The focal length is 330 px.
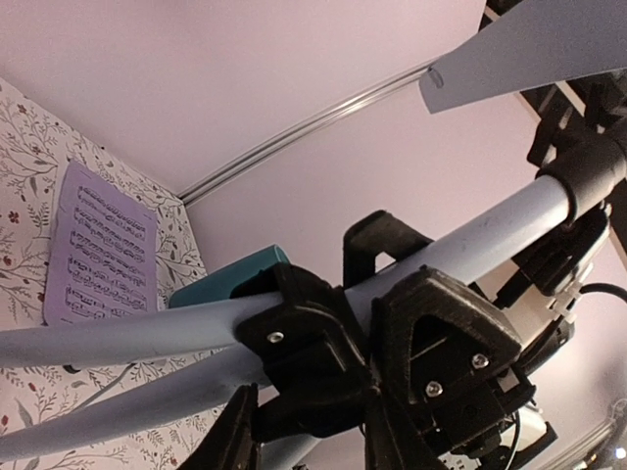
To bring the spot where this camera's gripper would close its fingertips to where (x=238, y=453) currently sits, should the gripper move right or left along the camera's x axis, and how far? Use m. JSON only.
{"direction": "left", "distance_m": 0.017}

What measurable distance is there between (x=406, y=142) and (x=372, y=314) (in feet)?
2.506

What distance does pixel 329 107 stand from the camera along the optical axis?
815 millimetres

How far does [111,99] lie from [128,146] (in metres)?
0.133

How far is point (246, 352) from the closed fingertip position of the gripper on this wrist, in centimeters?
2.6

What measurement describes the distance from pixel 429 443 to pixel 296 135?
0.786 m

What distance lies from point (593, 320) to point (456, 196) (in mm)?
466

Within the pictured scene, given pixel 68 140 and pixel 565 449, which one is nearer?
pixel 68 140

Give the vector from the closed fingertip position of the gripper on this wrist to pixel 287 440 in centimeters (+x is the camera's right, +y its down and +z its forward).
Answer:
(-0.8, 1.7, 0.1)

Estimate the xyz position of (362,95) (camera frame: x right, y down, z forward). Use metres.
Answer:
(0.136, -0.350, 0.814)

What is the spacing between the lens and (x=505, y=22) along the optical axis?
117mm

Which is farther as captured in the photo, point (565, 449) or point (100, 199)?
point (565, 449)

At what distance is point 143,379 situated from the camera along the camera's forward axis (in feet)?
1.232

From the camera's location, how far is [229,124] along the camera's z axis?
0.706m

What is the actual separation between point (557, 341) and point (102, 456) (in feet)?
1.368

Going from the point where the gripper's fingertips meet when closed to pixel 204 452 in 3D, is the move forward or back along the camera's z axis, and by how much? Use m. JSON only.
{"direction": "back", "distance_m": 0.036}

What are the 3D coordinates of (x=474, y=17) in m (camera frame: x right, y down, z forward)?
(0.432, -0.562, 0.685)

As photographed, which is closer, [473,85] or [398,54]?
[473,85]

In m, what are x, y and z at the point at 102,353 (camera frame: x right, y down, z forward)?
(-0.061, 0.036, 0.080)

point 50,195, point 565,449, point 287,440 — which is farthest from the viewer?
point 565,449

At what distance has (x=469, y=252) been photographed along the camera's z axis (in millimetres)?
99

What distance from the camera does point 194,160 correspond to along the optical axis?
74.9 cm

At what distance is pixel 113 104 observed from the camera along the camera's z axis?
49.3 centimetres

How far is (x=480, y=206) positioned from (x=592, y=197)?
2.198 feet

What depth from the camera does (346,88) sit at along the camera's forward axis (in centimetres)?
77.2

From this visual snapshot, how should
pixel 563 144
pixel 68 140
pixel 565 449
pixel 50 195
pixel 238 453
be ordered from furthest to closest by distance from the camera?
pixel 565 449 → pixel 68 140 → pixel 50 195 → pixel 563 144 → pixel 238 453

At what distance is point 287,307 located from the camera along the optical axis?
8.2 cm
